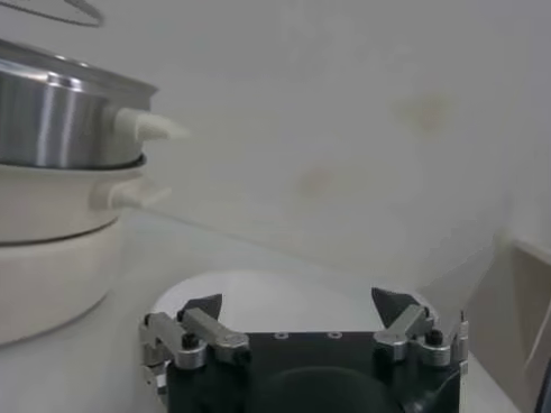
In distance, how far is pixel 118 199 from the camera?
0.301m

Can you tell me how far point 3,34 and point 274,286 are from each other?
0.625 meters

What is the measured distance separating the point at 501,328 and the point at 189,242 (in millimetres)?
637

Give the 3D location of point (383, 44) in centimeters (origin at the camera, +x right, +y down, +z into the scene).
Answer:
(18.4, -27.6, 63.1)

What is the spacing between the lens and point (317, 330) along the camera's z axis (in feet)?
1.451

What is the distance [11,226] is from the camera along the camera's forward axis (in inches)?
10.12

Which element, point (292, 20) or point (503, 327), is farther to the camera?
point (503, 327)

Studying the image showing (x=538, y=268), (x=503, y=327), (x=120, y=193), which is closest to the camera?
(x=120, y=193)

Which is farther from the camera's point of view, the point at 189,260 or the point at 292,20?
the point at 292,20

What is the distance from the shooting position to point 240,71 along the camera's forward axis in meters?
0.651

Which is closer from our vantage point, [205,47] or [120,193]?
[120,193]

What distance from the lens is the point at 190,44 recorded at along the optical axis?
646mm

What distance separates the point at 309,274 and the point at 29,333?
0.420m

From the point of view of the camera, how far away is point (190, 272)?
0.510 meters

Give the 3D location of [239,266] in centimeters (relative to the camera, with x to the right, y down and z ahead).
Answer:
(-5.5, 9.3, 57.7)

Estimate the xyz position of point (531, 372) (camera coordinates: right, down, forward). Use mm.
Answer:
(381, 247, 539)

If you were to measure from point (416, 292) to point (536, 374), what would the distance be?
229 millimetres

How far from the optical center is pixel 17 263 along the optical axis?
26.9 cm

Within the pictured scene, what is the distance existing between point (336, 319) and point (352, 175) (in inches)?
11.47

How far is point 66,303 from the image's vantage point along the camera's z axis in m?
0.321

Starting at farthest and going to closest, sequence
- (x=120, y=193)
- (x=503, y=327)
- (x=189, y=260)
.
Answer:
(x=503, y=327), (x=189, y=260), (x=120, y=193)

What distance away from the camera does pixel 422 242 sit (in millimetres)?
701

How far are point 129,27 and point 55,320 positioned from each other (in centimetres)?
52.1
